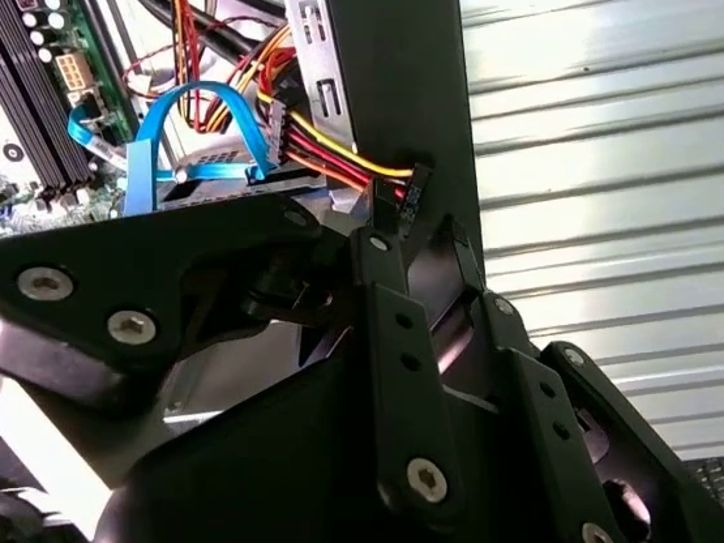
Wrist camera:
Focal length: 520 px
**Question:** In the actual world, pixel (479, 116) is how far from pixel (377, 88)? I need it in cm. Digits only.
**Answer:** 19.4

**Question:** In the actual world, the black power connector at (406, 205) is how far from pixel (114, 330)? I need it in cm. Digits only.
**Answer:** 10.4

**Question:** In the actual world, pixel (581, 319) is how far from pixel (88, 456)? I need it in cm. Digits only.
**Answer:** 40.2

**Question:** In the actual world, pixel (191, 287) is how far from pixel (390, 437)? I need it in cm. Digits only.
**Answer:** 4.4

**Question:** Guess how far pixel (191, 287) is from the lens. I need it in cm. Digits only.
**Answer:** 9.0

